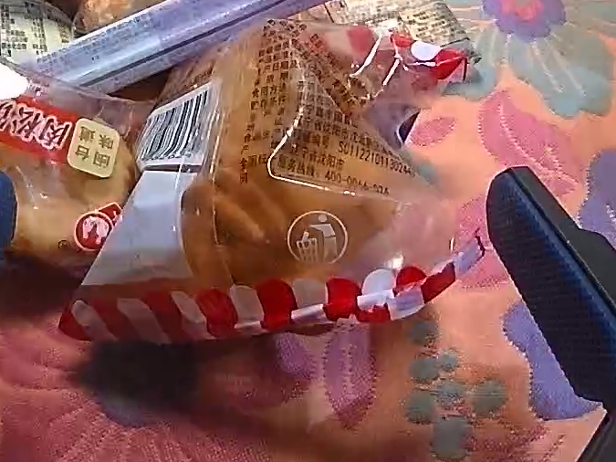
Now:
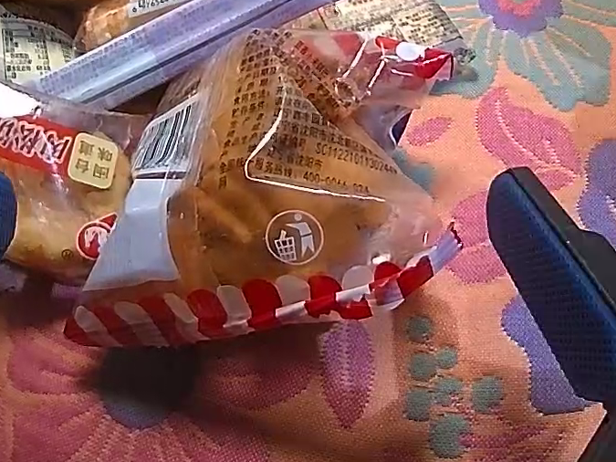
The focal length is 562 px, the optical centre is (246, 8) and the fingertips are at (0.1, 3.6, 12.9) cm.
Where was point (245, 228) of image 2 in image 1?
[257, 225]
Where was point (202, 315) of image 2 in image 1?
[211, 314]
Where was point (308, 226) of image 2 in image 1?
[332, 228]
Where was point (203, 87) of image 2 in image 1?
[215, 76]
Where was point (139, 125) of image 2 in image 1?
[141, 112]
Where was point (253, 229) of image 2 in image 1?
[265, 227]
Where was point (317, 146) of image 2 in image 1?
[339, 145]
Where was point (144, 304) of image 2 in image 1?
[149, 301]
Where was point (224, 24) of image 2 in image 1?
[233, 11]
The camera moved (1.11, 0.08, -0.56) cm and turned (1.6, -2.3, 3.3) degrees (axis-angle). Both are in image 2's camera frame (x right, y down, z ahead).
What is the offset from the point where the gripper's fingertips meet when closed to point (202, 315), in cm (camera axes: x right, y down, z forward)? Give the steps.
In image 1: (211, 314)
Lens distortion: significant, but it mostly cancels in the depth
With the camera's turn undone = (211, 314) rotated by (-1.6, 2.3, -3.3) degrees = (252, 335)
Shift in x = 252 - 202 = 50 px
Pixels from centre = 252 - 246 = 6 px
Depth = (focal length * move right - pixels from centre * move ahead) / shift = (562 * 1.11 - 6 * (-0.56)) / 50 = (623.82 - (-3.36)) / 50 = 627.18 / 50 = 12.5 cm
Right of the camera ≈ -1.1 cm
Down from the camera ≈ 7.7 cm
From the fingertips = (right, down, depth) - fingertips = (-1.1, 7.7, 12.5) - (0.1, 3.6, 12.9) = (-1.2, 4.1, -0.4) cm
Between the fingers? no
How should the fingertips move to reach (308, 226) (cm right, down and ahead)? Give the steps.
In image 1: (332, 228)
Lens distortion: significant, but it mostly cancels in the depth
With the camera's turn undone = (332, 228) rotated by (-1.6, 2.3, -3.3) degrees = (370, 242)
Shift in x = 370 - 308 = 62 px
Pixels from centre = 370 - 246 = 124 px
Depth = (focal length * move right - pixels from centre * move ahead) / shift = (562 * 1.11 - 124 * (-0.56)) / 62 = (623.82 - (-69.44)) / 62 = 693.26 / 62 = 11.2 cm
Right of the camera ≈ 1.3 cm
Down from the camera ≈ 4.6 cm
From the fingertips = (right, down, depth) - fingertips = (1.3, 4.6, 11.2) - (0.1, 3.6, 12.9) = (1.2, 1.0, -1.7) cm
Between the fingers? yes
